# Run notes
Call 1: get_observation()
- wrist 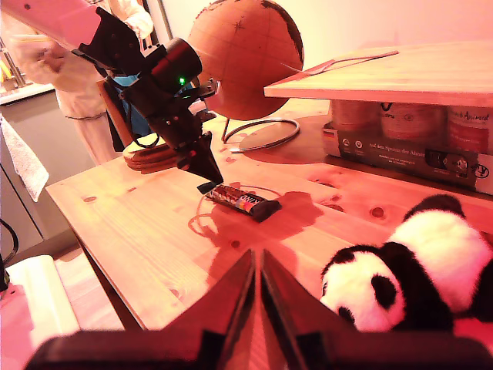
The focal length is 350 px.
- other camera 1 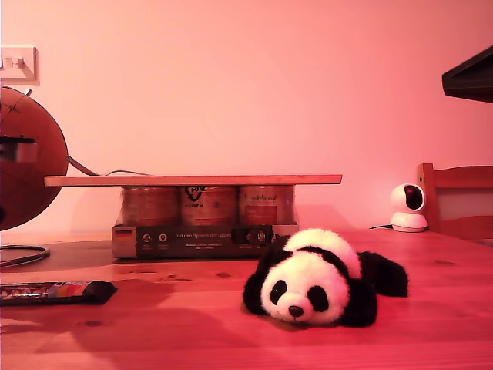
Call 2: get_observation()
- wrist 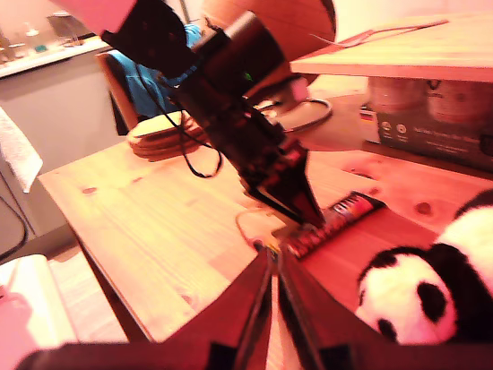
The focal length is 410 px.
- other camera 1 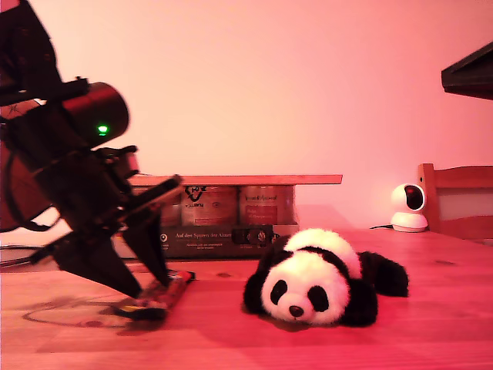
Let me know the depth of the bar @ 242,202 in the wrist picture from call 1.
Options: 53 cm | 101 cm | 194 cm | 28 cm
53 cm
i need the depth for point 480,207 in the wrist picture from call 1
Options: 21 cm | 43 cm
43 cm
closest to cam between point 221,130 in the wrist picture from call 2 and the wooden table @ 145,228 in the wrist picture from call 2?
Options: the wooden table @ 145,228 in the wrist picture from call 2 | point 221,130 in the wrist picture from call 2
point 221,130 in the wrist picture from call 2
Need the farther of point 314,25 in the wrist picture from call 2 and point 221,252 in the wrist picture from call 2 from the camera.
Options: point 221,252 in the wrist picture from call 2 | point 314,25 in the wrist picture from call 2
point 314,25 in the wrist picture from call 2
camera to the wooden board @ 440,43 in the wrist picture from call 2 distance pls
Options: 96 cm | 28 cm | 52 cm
52 cm
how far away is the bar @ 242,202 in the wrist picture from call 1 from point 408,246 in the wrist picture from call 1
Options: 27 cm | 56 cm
27 cm
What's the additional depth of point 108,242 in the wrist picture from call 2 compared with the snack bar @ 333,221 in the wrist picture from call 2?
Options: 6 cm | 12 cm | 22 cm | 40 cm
12 cm
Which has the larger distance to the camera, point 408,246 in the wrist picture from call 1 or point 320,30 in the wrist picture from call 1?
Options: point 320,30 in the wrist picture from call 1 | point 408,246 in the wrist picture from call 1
point 320,30 in the wrist picture from call 1
